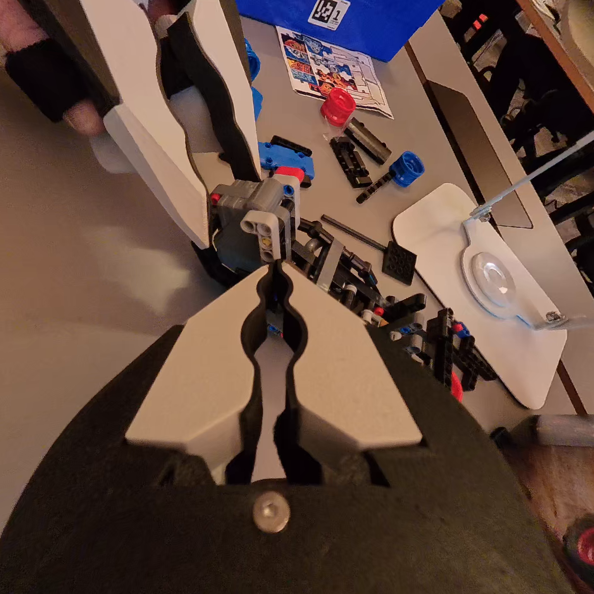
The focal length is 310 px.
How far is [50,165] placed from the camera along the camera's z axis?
0.589ft

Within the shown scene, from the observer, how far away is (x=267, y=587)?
4.2cm

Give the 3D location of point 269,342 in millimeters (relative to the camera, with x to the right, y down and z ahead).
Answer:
(-19, 30, 208)

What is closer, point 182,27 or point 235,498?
point 235,498

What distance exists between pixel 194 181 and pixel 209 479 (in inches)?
4.56

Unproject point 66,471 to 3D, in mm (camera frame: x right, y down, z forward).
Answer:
(-43, 32, 55)

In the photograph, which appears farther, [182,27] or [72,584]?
[182,27]

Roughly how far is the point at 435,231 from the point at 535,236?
0.217 m

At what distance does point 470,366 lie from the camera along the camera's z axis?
0.283 metres

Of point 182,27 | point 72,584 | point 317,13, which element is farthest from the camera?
point 317,13

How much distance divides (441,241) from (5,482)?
0.374m

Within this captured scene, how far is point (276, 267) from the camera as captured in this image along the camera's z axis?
0.126m

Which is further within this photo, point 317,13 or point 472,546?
point 317,13

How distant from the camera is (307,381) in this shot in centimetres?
7.7

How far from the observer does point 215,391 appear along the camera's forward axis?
73mm

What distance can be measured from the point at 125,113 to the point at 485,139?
0.558 meters

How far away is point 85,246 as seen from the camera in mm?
173

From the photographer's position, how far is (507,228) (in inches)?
16.83

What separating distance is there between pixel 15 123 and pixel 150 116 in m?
0.138

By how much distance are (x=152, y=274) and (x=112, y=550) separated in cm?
16.5

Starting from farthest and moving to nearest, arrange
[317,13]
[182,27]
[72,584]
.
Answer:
[317,13] > [182,27] > [72,584]

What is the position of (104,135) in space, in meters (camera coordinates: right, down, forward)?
(-0.089, -0.074, 0.136)

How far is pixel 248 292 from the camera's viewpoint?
10.9cm
